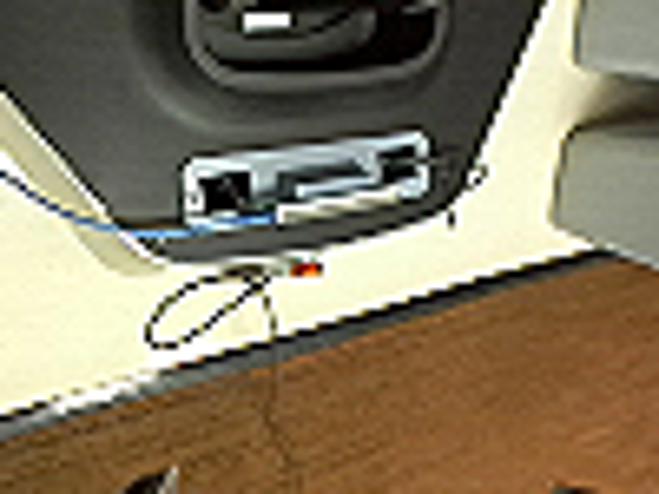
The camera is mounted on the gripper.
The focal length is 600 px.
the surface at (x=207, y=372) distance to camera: 88.1 centimetres
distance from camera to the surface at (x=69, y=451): 79.5 centimetres
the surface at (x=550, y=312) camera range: 125.9 centimetres
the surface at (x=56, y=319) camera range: 73.4 centimetres
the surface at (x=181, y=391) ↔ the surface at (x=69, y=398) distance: 16.2 centimetres
